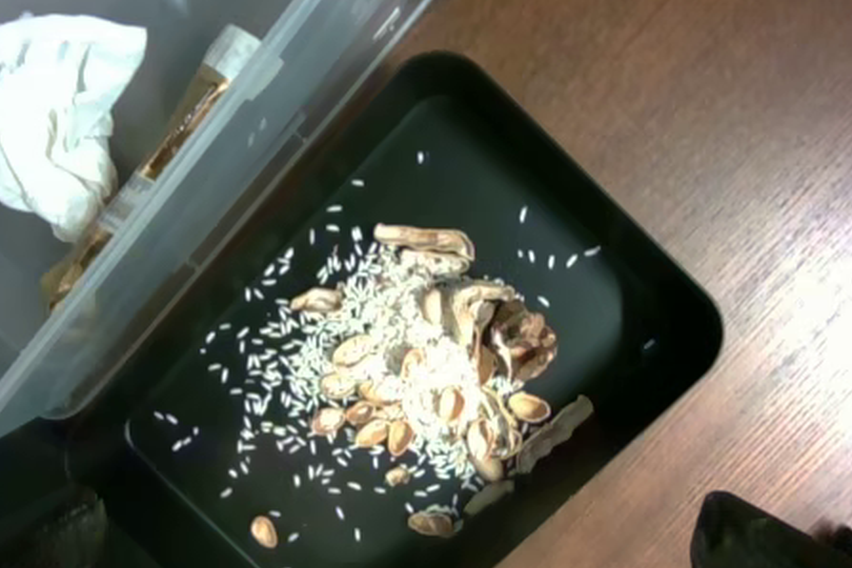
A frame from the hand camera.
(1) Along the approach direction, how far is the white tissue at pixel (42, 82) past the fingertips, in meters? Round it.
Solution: Around 0.22 meters
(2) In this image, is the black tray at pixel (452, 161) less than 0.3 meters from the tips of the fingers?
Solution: Yes
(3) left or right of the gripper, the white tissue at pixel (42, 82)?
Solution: Left
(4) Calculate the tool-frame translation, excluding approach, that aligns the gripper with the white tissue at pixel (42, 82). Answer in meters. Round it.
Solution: Left: 0.16 meters / up: 0.04 meters
